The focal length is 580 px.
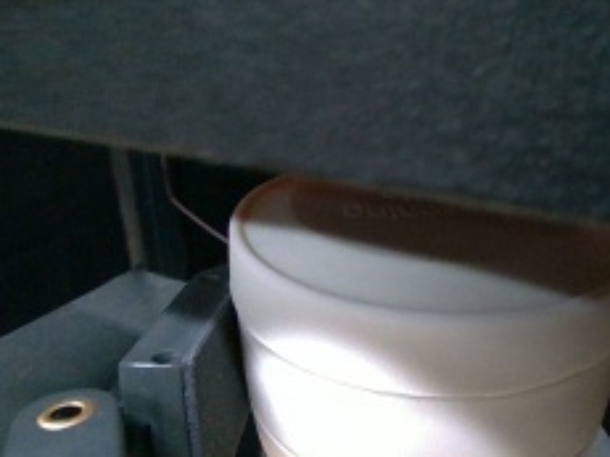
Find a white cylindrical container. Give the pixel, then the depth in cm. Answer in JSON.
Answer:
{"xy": [429, 365], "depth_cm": 6.1}

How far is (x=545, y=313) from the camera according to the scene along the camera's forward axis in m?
0.06

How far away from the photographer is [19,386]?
55.0 cm

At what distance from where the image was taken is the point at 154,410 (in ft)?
0.24

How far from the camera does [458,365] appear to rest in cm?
6.0
